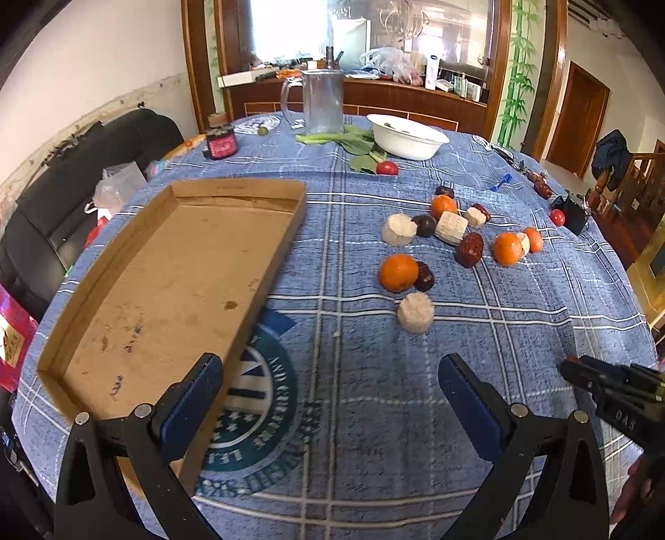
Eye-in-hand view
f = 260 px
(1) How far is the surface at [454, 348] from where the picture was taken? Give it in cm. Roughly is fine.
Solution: 18 cm
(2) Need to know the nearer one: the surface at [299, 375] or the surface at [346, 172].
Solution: the surface at [299, 375]
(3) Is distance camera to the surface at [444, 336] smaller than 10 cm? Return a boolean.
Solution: false
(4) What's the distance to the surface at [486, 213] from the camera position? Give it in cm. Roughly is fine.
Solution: 28 cm
